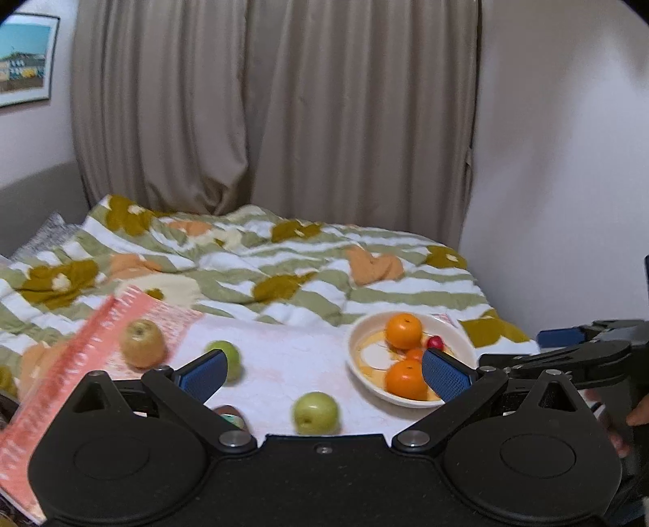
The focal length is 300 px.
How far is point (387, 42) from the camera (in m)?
1.075
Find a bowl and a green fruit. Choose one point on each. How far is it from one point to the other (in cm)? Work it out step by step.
Bowl: at (357, 343), depth ≈ 45.4 cm
Green fruit: at (316, 412), depth ≈ 30.4 cm
Offset across the image ≈ 7.4 cm
Depth offset = 45.4 − 30.4 = 15.0 cm
Straight-line distance = √(offset across the image² + depth offset²) = √(7.4² + 15.0²) = 16.7 cm
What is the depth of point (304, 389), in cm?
38.5
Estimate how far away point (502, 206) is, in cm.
106.0
